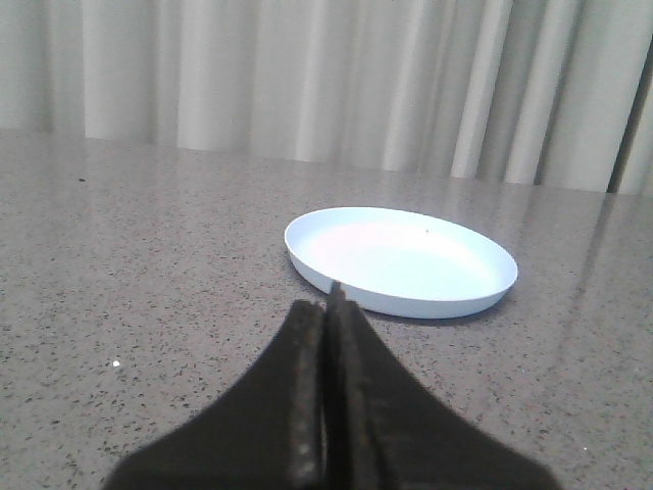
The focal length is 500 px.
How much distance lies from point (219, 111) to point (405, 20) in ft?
0.95

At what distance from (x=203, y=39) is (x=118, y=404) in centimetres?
56.9

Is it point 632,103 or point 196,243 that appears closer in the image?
point 196,243

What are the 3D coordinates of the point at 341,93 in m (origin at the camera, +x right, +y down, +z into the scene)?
(0.020, -0.188, 0.729)

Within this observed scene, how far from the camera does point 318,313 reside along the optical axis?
0.369 ft

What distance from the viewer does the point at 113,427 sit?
218 mm

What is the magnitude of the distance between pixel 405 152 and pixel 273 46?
0.24m

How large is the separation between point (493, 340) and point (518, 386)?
0.149ft

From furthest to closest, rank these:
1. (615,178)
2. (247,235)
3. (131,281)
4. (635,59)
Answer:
(615,178) → (635,59) → (247,235) → (131,281)

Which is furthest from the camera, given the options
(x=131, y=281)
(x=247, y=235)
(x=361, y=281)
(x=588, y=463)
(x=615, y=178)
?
(x=615, y=178)

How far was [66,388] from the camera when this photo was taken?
0.24 meters

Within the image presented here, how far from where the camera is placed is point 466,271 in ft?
1.38

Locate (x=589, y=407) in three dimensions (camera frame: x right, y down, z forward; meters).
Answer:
(0.137, 0.097, 0.265)

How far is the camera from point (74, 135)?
0.75 metres

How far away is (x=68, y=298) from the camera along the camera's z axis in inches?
12.28

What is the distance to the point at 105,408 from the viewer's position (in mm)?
228

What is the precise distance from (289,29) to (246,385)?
0.69 meters

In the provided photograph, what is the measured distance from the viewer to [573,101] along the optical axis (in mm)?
748

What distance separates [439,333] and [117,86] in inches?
23.60

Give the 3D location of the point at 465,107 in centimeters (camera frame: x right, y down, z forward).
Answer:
(20.1, -16.6, 72.9)

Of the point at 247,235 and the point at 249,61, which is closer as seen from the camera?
the point at 247,235

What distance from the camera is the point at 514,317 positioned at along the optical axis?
0.35 metres

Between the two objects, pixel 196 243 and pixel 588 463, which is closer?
pixel 588 463
